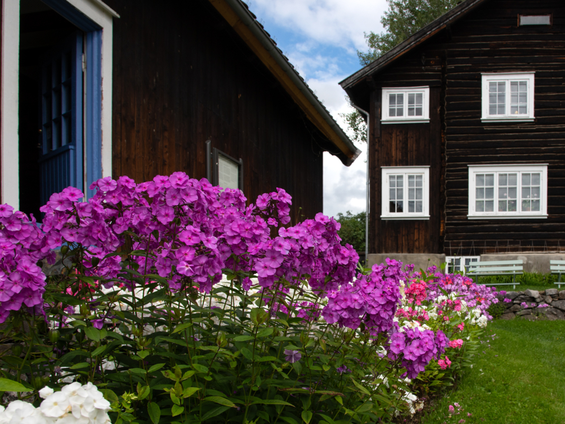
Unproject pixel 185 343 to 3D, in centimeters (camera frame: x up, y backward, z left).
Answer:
(-43, -145, 32)

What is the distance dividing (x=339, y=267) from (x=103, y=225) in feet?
2.89

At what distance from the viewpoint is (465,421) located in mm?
3063

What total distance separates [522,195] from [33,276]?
12.3 metres

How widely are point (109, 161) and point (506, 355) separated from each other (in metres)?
4.82

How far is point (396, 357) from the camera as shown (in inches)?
79.6

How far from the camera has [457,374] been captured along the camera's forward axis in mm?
3921

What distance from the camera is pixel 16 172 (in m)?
3.11

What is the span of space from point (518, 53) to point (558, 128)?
7.61 ft

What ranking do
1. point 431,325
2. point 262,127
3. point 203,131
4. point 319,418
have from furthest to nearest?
1. point 262,127
2. point 203,131
3. point 431,325
4. point 319,418

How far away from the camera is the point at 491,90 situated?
11419 mm

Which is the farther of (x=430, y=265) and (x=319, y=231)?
(x=430, y=265)

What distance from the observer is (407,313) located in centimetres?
366

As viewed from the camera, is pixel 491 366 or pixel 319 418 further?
pixel 491 366

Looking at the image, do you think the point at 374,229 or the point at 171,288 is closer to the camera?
the point at 171,288

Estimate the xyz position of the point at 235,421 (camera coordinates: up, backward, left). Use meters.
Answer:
(-0.84, -1.76, 0.19)

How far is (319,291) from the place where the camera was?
5.60 feet

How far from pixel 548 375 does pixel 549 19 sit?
1079 centimetres

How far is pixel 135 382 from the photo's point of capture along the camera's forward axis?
164cm

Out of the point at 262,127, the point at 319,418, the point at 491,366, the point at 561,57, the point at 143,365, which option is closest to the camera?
the point at 143,365

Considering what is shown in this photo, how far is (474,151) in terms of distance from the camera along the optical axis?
37.5 feet

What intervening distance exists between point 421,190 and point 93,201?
1115 cm

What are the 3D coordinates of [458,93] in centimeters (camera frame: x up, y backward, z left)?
(326, -1150, -484)
